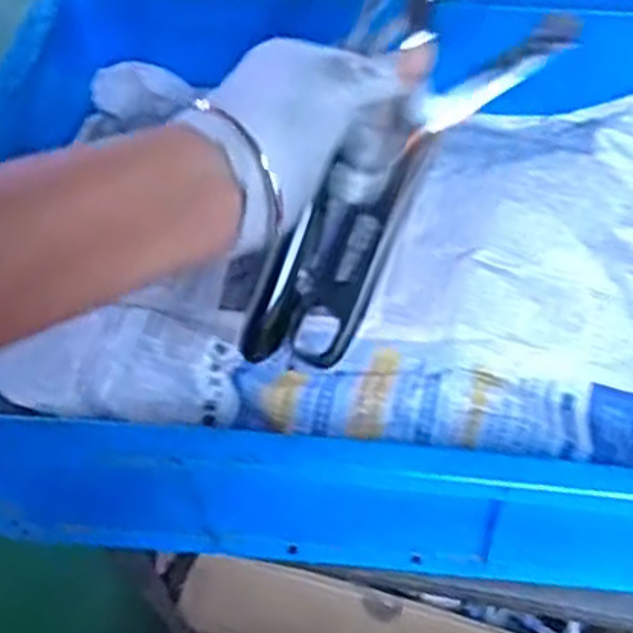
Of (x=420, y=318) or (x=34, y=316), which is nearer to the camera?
(x=34, y=316)

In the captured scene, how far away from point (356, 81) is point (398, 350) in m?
0.22

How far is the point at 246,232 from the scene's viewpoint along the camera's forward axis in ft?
1.18

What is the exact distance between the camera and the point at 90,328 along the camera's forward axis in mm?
567

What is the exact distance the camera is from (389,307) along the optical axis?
577 millimetres

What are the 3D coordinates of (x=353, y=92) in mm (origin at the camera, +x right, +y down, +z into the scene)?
(15, -90, 373)

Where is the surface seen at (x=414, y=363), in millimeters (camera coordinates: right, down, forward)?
(58, 28, 550)

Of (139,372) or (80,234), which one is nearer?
(80,234)

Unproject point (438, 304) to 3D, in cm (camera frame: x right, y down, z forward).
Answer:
(7.5, -0.7, 56.9)

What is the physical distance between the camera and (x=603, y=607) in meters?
0.58

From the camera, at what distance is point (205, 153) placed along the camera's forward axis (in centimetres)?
34.7

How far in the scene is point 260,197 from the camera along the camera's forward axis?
1.160 feet

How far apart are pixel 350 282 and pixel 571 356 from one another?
184mm

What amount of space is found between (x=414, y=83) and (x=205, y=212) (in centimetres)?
11.7

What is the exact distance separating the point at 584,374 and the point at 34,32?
1.388ft

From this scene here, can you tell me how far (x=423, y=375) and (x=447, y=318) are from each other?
0.04 meters

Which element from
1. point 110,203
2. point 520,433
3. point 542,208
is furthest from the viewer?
point 542,208

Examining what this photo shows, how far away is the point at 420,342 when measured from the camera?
560 mm

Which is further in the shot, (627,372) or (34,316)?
(627,372)

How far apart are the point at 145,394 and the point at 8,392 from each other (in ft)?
0.24

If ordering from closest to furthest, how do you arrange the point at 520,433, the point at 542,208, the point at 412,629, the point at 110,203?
the point at 110,203 < the point at 520,433 < the point at 542,208 < the point at 412,629

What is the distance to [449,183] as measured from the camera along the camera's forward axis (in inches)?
24.13

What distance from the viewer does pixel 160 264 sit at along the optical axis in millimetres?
358
